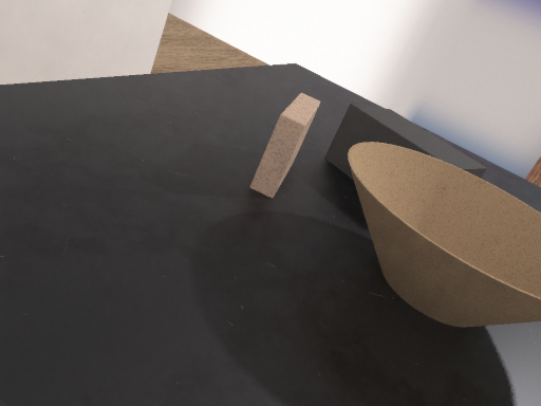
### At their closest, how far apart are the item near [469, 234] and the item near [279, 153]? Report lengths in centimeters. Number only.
4.0

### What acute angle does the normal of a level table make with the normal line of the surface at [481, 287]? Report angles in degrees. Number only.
50

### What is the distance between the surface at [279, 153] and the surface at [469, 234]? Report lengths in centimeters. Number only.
17.6

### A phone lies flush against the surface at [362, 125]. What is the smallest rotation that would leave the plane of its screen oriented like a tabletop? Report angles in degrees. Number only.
90

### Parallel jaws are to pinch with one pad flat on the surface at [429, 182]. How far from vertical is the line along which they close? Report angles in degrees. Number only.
49

